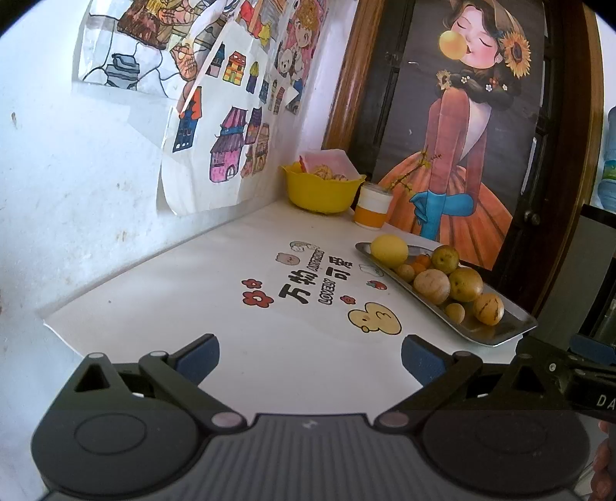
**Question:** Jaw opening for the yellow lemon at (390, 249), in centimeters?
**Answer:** Approx. 5.8 centimeters.

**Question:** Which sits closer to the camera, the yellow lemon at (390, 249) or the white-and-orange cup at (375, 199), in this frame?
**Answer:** The yellow lemon.

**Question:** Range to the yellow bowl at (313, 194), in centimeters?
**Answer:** Approx. 64.1 centimeters.

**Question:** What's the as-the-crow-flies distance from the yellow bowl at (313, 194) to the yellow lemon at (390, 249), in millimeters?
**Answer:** Approx. 279 millimeters.

